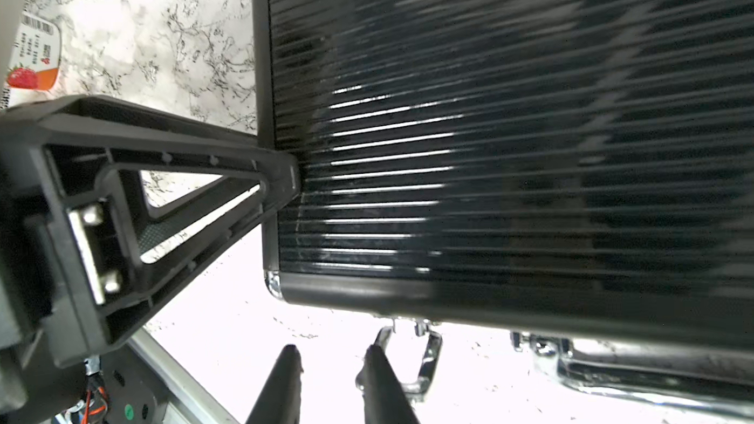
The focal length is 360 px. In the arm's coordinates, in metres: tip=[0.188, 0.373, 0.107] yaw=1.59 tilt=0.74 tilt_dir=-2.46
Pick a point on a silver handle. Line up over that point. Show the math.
Silver handle: at (697, 382)
Where the gripper would land: (390, 331)
Gap right in the picture ≈ 0.094 m
Gap up in the picture ≈ -0.016 m
Picture right, in the arm's axes = (cos(yaw), sin(yaw)) = (cos(1.59), sin(1.59)) = (-0.019, 1.000)
Picture up, in the arm's axes = (-sin(yaw), cos(yaw)) = (-1.000, -0.019)
Move = gap right * picture right + gap up * picture up = 0.094 * (-0.019, 1.000) + (-0.016) * (-1.000, -0.019) = (0.014, 0.094) m
New position = tip + move = (0.188, 0.373) + (0.014, 0.094) = (0.202, 0.467) m
Distance to move = sqrt(0.014^2 + 0.094^2) = 0.095 m
Lined up before the move (within 0.02 m)? 0.095 >= 0.02, so no
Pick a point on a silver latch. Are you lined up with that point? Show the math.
Silver latch: at (417, 354)
Where the gripper would land: (390, 331)
Gap right in the picture ≈ -0.008 m (as if seen from straight overhead; perspective puts the point's pixel right of the landing spot)
Gap up in the picture ≈ -0.027 m
Picture right, in the arm's axes = (cos(yaw), sin(yaw)) = (cos(1.59), sin(1.59)) = (-0.019, 1.000)
Picture up, in the arm's axes = (-sin(yaw), cos(yaw)) = (-1.000, -0.019)
Move = gap right * picture right + gap up * picture up = -0.008 * (-0.019, 1.000) + (-0.027) * (-1.000, -0.019) = (0.027, -0.007) m
New position = tip + move = (0.188, 0.373) + (0.027, -0.007) = (0.215, 0.366) m
Distance to move = sqrt(0.027^2 + (-0.007)^2) = 0.028 m
Lined up (within 0.02 m)? 0.028 >= 0.02, so no
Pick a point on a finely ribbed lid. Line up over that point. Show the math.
Finely ribbed lid: at (557, 74)
Where the gripper would land: (390, 331)
Gap right in the picture ≈ 0.055 m
Gap up in the picture ≈ 0.078 m
Picture right, in the arm's axes = (cos(yaw), sin(yaw)) = (cos(1.59), sin(1.59)) = (-0.019, 1.000)
Picture up, in the arm's axes = (-sin(yaw), cos(yaw)) = (-1.000, -0.019)
Move = gap right * picture right + gap up * picture up = 0.055 * (-0.019, 1.000) + 0.078 * (-1.000, -0.019) = (-0.079, 0.054) m
New position = tip + move = (0.188, 0.373) + (-0.079, 0.054) = (0.109, 0.427) m
Distance to move = sqrt((-0.079)^2 + 0.054^2) = 0.096 m
Lined up before the move (within 0.02 m)? 0.096 >= 0.02, so no
